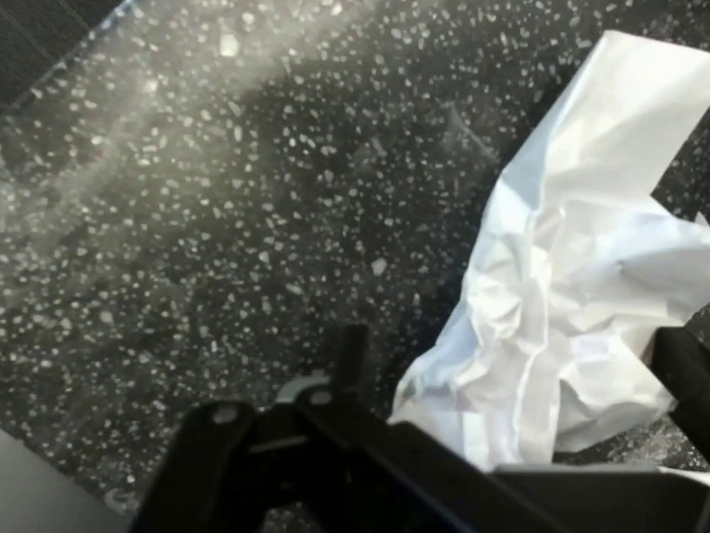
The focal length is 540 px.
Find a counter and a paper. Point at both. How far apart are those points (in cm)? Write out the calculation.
Counter: pixel (268, 222), depth ≈ 15.7 cm
Paper: pixel (549, 303), depth ≈ 14.5 cm
Difference in the image plane ≈ 8.2 cm
Depth difference = 15.7 - 14.5 = 1.2 cm
Total distance = √(difference in the image plane² + depth difference²) = √(8.2² + 1.2²) = 8.3 cm
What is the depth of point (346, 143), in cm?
15.3
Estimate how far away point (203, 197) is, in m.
0.152
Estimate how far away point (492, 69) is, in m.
0.153
